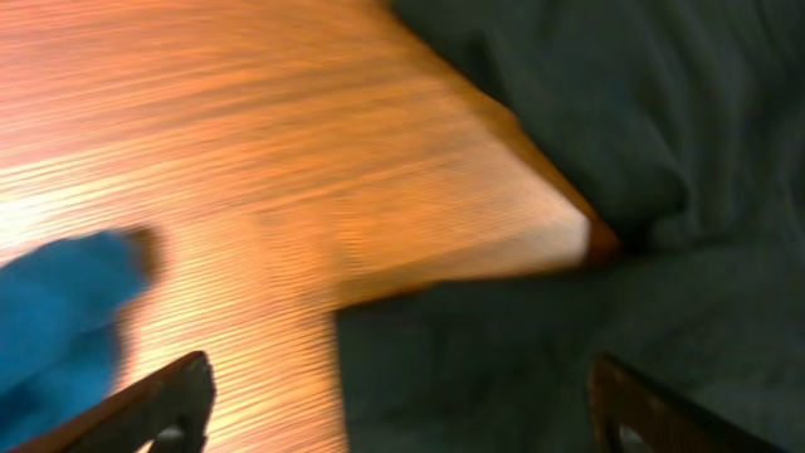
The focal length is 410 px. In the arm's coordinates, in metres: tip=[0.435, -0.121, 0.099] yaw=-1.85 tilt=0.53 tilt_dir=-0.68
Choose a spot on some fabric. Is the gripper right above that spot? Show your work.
Fabric: at (68, 285)
Spot straight below the gripper: (350, 301)
Error right in the image ≈ -0.110 m
Error up in the image ≈ 0.012 m
Image right, in the arm's axes = (cos(yaw), sin(yaw)) = (cos(-1.85), sin(-1.85)) = (-0.276, -0.961)
Image up, in the arm's axes = (-sin(yaw), cos(yaw)) = (0.961, -0.276)
Move = error right · image right + error up · image up = -0.110 · (-0.276, -0.961) + 0.012 · (0.961, -0.276) = (0.042, 0.102) m
Target = tip + move = (0.435, -0.121) + (0.042, 0.102) = (0.477, -0.019) m
Length of the move = √(0.042² + 0.102²) = 0.110 m
Lined up (within 0.02 m)? 0.110 ≥ 0.02, so no
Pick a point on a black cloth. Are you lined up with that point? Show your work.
Black cloth: at (649, 88)
Spot straight below the gripper: (350, 301)
Error right in the image ≈ 0.179 m
Error up in the image ≈ 0.125 m
Image right, in the arm's axes = (cos(yaw), sin(yaw)) = (cos(-1.85), sin(-1.85)) = (-0.276, -0.961)
Image up, in the arm's axes = (-sin(yaw), cos(yaw)) = (0.961, -0.276)
Move = error right · image right + error up · image up = 0.179 · (-0.276, -0.961) + 0.125 · (0.961, -0.276) = (0.071, -0.207) m
Target = tip + move = (0.435, -0.121) + (0.071, -0.207) = (0.506, -0.328) m
Length of the move = √(0.071² + (-0.207)²) = 0.219 m
Lined up (within 0.02 m)? 0.219 ≥ 0.02, so no
